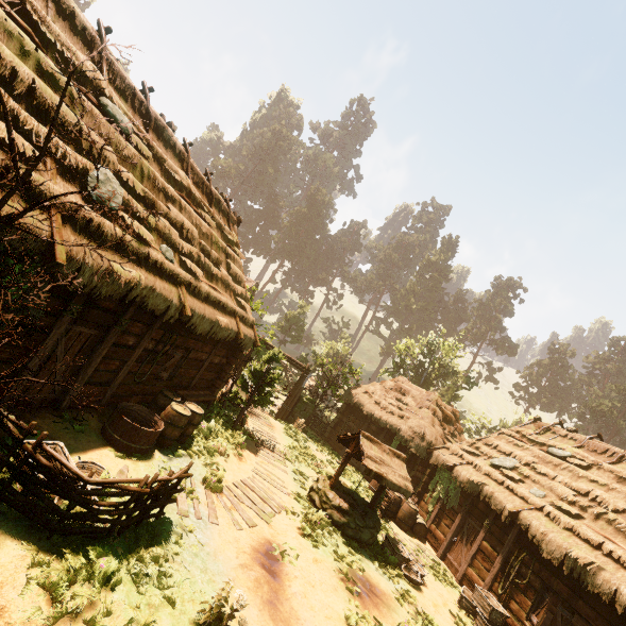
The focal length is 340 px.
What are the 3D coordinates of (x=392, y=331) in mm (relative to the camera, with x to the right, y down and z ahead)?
(15710, 3492, 68168)

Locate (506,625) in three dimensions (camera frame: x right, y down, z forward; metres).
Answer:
(6.01, 9.72, 10.87)

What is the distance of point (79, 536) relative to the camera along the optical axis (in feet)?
15.6

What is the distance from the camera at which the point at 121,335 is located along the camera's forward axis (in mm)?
8236

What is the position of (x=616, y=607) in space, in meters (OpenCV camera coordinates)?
(7.45, 7.22, 8.67)

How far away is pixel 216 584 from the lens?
5.97 meters

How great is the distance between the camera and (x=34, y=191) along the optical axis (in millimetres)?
5074

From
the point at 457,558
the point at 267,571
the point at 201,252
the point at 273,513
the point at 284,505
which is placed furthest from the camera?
the point at 457,558

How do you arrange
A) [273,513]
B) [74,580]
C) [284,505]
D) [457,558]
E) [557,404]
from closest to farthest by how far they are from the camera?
[74,580] < [273,513] < [284,505] < [457,558] < [557,404]

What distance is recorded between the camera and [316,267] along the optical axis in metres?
64.4

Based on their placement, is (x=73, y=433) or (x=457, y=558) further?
(x=457, y=558)

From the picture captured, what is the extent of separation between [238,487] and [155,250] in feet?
22.6

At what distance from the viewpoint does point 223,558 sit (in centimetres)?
667

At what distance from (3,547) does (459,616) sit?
12.0 metres

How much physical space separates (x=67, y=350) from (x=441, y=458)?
16773 mm

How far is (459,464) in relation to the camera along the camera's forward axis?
1615 centimetres

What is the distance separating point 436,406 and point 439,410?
0.29 m

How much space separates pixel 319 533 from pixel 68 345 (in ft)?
26.5

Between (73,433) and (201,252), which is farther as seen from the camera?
(201,252)

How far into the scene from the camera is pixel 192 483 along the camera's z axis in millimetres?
8381

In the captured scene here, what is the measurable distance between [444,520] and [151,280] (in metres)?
15.8

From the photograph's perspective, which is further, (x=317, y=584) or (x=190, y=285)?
(x=190, y=285)

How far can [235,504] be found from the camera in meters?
8.68
